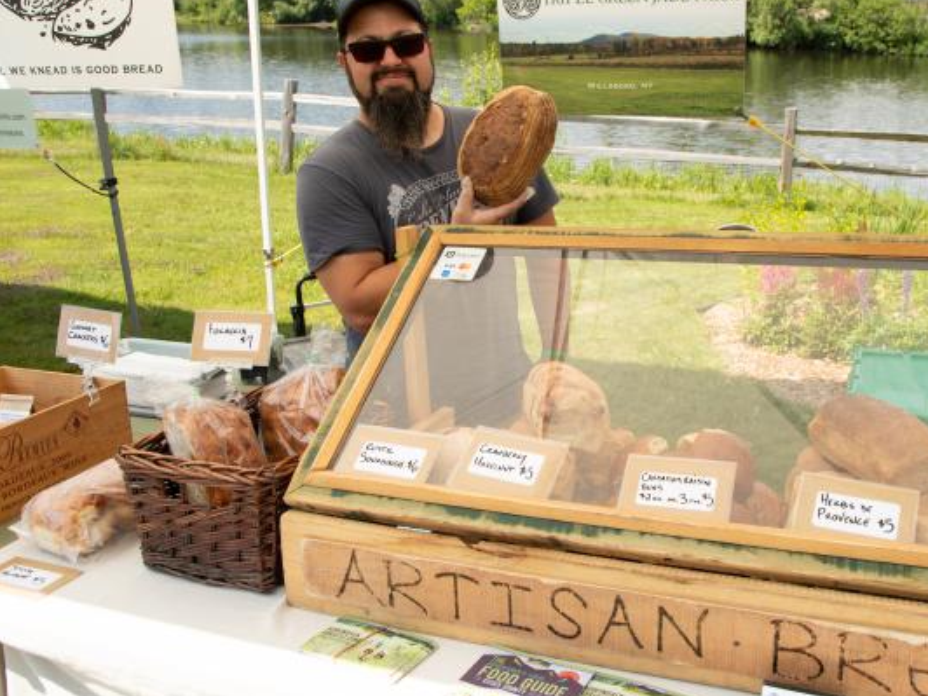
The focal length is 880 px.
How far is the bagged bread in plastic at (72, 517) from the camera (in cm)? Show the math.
Edges: (12, 529), (123, 474)
True size ≈ 21.4 cm
Size in pixels = √((123 − 12)² + (529 − 474)²) = 124 px
Depth = focal length × true size ÷ size in pixels = 880 × 21.4 ÷ 124 = 151.9 cm
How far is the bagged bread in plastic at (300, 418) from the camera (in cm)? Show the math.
Edges: (322, 364), (269, 460)
True size ≈ 19.9 cm
Size in pixels = √((322 − 269)² + (460 − 364)²) = 110 px
Depth = focal length × true size ÷ size in pixels = 880 × 19.9 ÷ 110 = 159.2 cm
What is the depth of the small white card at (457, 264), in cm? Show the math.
Edges: (433, 266), (491, 266)
True size ≈ 10.1 cm
Size in pixels = 491 − 433 = 58 px
Depth = focal length × true size ÷ size in pixels = 880 × 10.1 ÷ 58 = 153.2 cm
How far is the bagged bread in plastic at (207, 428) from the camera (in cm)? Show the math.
Edges: (162, 431), (260, 441)
True size ≈ 16.6 cm
Size in pixels = √((260 − 162)² + (441 − 431)²) = 99 px
Depth = focal length × true size ÷ size in pixels = 880 × 16.6 ÷ 99 = 147.6 cm
